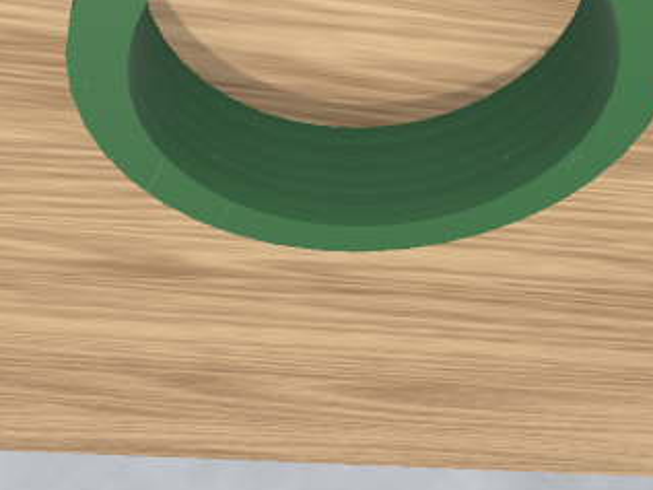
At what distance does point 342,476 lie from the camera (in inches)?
21.39

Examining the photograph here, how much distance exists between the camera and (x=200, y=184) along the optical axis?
174 mm

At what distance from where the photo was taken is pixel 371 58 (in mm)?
182

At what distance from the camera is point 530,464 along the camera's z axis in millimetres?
362

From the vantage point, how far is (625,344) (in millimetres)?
283

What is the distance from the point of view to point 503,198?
0.179 meters

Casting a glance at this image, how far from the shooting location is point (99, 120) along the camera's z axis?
0.158 m
